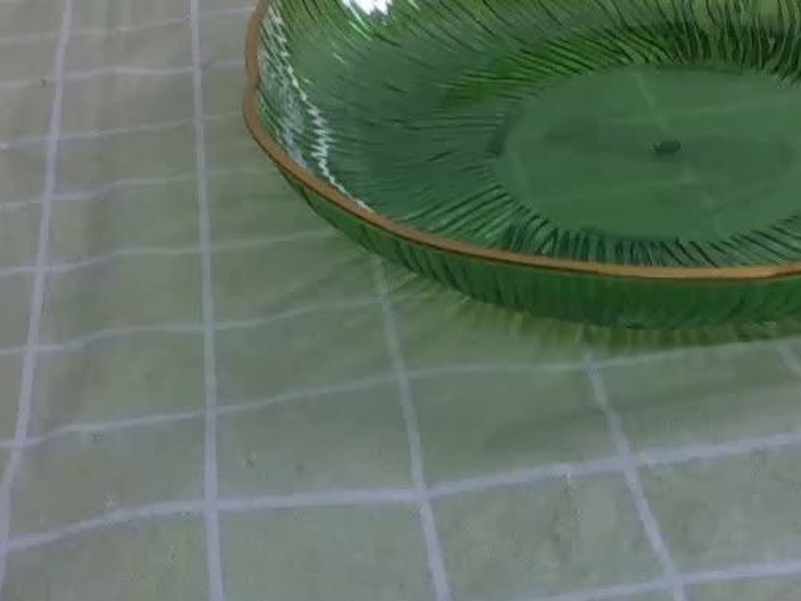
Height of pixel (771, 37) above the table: 0 millimetres
